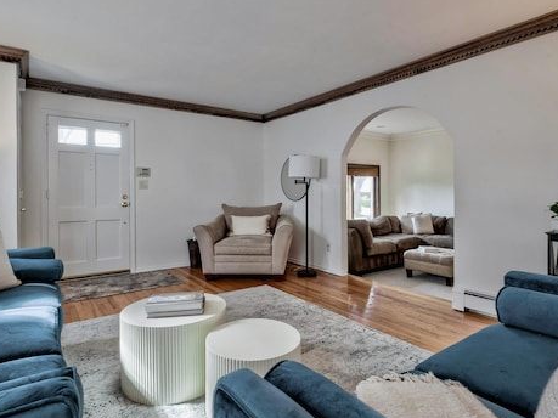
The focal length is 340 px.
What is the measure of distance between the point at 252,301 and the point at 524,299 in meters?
2.30

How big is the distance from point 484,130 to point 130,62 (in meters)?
3.42

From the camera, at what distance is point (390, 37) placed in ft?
9.41

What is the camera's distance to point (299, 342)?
1705mm

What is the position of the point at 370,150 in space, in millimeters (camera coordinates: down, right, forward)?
(-1253, 1914, 7196)

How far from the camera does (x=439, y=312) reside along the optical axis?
3.14m

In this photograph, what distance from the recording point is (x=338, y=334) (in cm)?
264

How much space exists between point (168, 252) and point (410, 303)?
10.6 ft

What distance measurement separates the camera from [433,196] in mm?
6731

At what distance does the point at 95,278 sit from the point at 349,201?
15.9 ft

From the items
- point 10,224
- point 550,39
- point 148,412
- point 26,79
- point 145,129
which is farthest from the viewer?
point 145,129

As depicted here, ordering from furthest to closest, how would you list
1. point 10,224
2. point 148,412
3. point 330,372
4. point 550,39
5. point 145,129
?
point 145,129, point 10,224, point 550,39, point 330,372, point 148,412

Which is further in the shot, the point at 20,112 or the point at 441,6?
the point at 20,112

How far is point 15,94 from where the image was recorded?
3.13 meters

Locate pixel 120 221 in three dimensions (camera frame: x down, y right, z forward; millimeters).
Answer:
(163, -2115, 4562)

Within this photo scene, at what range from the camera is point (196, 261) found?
490 centimetres

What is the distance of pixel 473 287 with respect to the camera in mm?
3131

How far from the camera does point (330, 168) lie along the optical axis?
14.9 feet

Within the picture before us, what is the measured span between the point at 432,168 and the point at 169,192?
4961 millimetres

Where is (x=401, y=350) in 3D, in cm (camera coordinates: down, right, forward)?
(96, 83, 238)

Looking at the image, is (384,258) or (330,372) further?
(384,258)

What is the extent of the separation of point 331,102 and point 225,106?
1.63 m

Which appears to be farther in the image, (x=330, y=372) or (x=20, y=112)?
(x=20, y=112)
